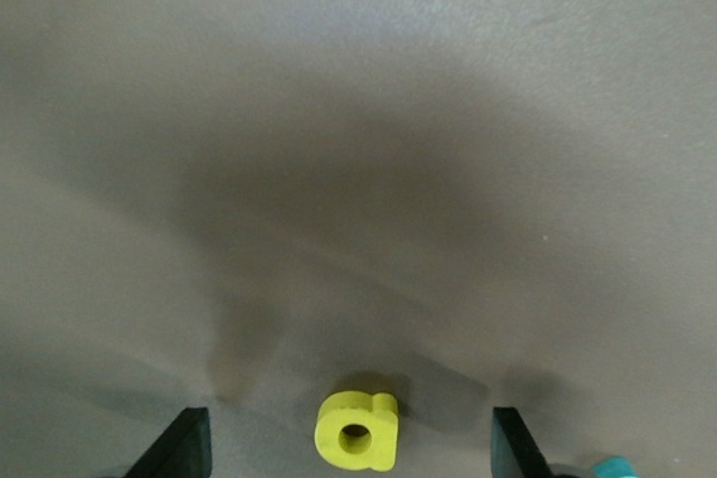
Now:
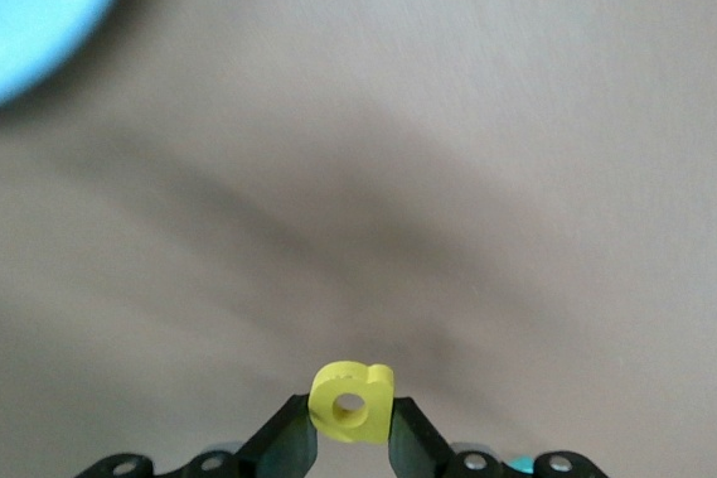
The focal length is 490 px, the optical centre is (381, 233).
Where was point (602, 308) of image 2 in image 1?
out of view
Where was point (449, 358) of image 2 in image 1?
[509, 335]
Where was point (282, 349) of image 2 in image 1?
[275, 337]
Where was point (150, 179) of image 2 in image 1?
[53, 105]
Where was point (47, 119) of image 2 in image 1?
out of view
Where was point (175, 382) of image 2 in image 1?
[138, 388]
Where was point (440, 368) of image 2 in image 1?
[497, 349]
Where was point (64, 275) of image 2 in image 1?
out of view
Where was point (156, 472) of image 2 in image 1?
on the gripper
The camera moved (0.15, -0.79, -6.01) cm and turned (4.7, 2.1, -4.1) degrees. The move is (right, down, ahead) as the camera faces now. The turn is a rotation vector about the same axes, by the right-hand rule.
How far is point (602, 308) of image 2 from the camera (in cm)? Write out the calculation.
Match in image 1: out of view, so can't triangulate
Depth ≈ 19.2 cm
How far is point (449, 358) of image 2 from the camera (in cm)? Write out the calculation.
Match in image 1: (509, 335)
Lens distortion: small
Corrected for the turn = (509, 335) rotated by (-4.7, -2.1, 4.1) degrees = (483, 385)
Disparity in x = 483 - 449 = 34 px
Pixels from centre = 483 - 381 = 102 px
Depth = (focal length × move right - pixels from centre × move ahead) / disparity = (490 × 0.15 - 102 × (-6.01)) / 34 = (73.5 - (-613.02)) / 34 = 686.52 / 34 = 20.2 cm
